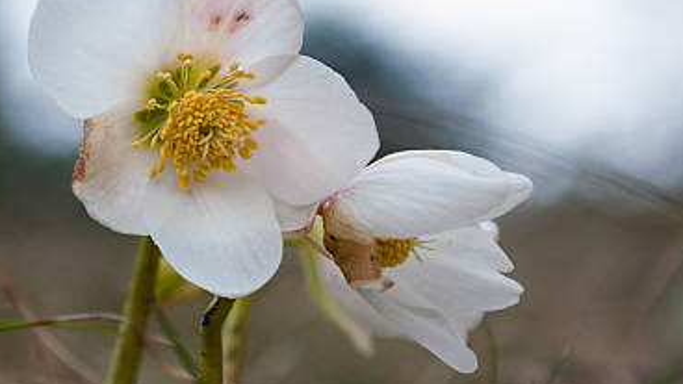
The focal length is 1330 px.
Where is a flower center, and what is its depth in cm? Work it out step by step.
Position in the image: (199, 119)
Opposite edges: (154, 175), (236, 64)
Span in the image = sqrt((236 - 154)**2 + (175 - 64)**2) = 138 px
Physical span ~ 2.7 cm
Distance from the camera = focal length * physical span / span in the image = 1330 * 2.7 / 138 = 26.0 cm
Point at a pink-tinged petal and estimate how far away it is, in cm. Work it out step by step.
Position in the image: (427, 193)
Opposite edges: (335, 204), (529, 182)
Span in the image = sqrt((529 - 335)**2 + (204 - 182)**2) = 195 px
Physical span ~ 3.5 cm
Distance from the camera = focal length * physical span / span in the image = 1330 * 3.5 / 195 = 23.9 cm
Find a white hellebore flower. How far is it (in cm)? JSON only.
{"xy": [197, 110], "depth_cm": 25.4}
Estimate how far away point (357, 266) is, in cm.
24.6
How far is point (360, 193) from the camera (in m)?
0.246
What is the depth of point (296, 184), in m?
0.253
